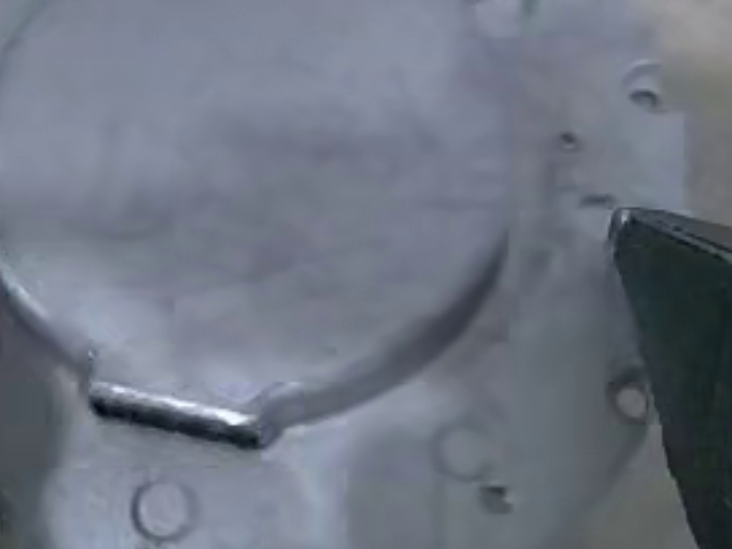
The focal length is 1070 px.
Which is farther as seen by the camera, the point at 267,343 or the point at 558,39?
the point at 558,39

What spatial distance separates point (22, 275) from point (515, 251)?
0.051 m

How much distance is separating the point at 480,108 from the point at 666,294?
0.098 feet

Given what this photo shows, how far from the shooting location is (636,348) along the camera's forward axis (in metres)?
0.111

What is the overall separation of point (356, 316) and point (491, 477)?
19 mm

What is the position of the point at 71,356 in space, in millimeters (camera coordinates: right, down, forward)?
(-29, 8, 102)

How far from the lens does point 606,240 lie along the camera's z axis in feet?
0.403

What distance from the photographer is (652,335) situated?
4.18 inches

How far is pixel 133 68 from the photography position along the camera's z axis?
11.8cm

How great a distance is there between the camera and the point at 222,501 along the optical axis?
0.331 ft

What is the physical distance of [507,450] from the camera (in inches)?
4.19

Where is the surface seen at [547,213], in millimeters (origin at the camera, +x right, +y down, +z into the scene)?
(19, -7, 117)

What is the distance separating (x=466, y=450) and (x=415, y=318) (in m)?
0.013

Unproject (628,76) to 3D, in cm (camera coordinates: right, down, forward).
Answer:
(3.1, -2.4, 13.2)

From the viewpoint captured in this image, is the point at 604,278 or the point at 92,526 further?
the point at 604,278

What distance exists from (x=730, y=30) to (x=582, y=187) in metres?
0.079

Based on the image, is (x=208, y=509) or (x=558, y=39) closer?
(x=208, y=509)

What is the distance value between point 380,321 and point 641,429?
26mm

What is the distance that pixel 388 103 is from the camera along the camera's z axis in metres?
0.118

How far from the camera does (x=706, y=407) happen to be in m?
0.094

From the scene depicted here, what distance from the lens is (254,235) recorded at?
11.0 centimetres
